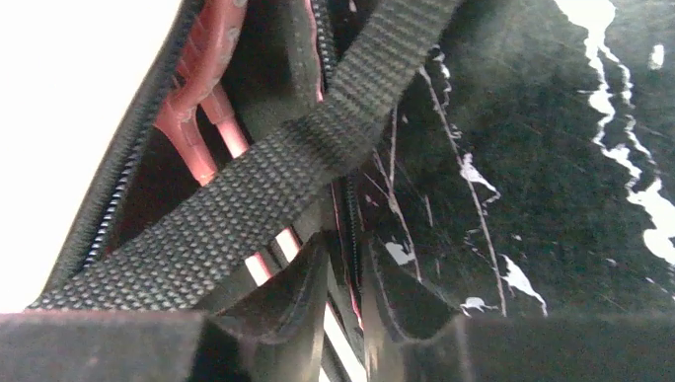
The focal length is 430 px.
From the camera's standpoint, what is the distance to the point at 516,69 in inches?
3.56

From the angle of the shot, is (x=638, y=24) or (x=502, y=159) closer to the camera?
(x=638, y=24)

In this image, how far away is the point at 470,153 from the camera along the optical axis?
108mm

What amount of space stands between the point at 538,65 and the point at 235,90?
3.95 inches

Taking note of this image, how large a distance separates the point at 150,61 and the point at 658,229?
124 mm

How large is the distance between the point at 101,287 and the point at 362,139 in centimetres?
6.9

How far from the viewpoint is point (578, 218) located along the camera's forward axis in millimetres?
98

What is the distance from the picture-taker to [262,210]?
0.102 metres

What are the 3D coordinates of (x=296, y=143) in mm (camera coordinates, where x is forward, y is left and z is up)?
(106, 10, 12)

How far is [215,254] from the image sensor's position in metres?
0.099

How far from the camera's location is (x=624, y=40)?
0.249 feet

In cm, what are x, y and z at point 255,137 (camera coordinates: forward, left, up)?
(15.4, 2.9, 1.9)

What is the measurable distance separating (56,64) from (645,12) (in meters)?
0.148

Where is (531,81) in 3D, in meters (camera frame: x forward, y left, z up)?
(0.090, -0.042, 0.023)

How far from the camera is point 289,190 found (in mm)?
103

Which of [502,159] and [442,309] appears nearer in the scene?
[442,309]

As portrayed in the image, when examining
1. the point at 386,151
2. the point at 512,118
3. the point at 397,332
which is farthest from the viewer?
the point at 386,151

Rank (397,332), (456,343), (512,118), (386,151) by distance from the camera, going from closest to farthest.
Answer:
(456,343) → (397,332) → (512,118) → (386,151)

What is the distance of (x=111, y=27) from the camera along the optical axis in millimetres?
115

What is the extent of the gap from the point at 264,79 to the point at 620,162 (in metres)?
0.101

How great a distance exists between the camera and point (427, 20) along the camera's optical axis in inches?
3.62

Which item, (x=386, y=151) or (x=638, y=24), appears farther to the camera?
(x=386, y=151)

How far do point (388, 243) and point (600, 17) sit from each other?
0.091 meters
